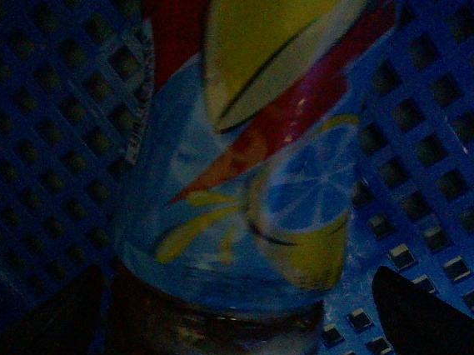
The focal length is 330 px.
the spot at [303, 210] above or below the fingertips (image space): Above.
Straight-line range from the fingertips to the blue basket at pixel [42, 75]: 4.3 inches.
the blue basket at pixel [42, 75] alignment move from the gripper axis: Left 2.9 inches, up 1.9 inches.
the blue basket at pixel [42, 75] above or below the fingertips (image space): Above.
